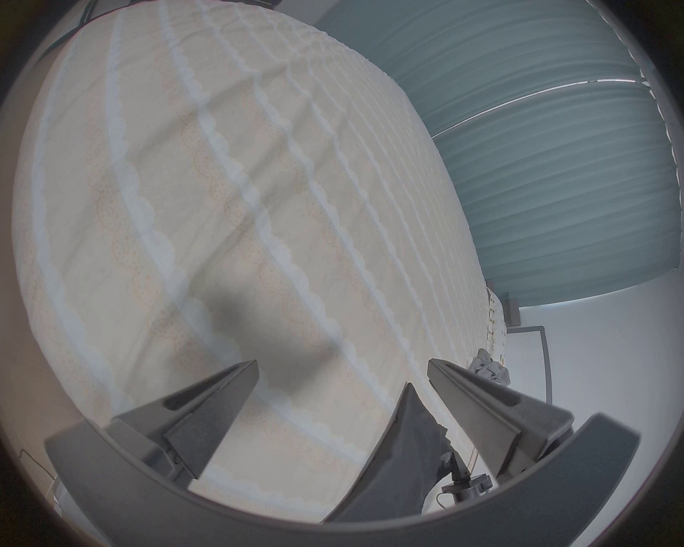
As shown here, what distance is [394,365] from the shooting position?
225 millimetres

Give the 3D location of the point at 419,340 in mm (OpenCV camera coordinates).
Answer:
(130, 111, 282)

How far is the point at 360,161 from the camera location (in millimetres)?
249

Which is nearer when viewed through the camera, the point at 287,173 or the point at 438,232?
the point at 287,173

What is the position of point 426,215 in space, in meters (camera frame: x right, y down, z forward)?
(0.203, -0.137, 0.406)

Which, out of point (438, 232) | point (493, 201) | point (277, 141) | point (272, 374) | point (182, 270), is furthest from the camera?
point (493, 201)

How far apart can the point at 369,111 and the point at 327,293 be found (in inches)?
16.21

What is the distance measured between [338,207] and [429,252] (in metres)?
0.257

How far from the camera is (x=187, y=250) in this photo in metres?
0.097

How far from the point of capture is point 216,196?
4.47 inches

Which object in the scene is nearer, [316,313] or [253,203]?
[253,203]

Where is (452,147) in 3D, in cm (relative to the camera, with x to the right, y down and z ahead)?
(82.9, -94.0, 107.6)

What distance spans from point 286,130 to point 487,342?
4.238ft

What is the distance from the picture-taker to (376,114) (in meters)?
0.345

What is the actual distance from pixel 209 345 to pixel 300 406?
0.287 feet

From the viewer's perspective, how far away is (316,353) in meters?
0.152

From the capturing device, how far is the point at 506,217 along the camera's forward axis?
1099 millimetres

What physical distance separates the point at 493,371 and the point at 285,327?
730mm

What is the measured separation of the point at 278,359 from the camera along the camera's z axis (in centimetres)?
12.8

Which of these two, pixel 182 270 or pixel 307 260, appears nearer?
pixel 182 270

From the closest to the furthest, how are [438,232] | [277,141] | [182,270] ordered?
[182,270] < [277,141] < [438,232]

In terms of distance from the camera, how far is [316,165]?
186 millimetres

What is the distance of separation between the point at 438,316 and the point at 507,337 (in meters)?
1.476
